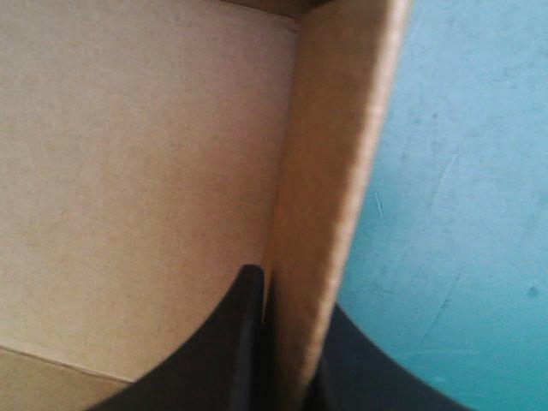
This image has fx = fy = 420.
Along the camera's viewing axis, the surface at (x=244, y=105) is 6.7 in out.
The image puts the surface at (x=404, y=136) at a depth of 6.9 in.
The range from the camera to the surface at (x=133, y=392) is 2.5 in.
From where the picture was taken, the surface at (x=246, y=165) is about 6.9 in away.
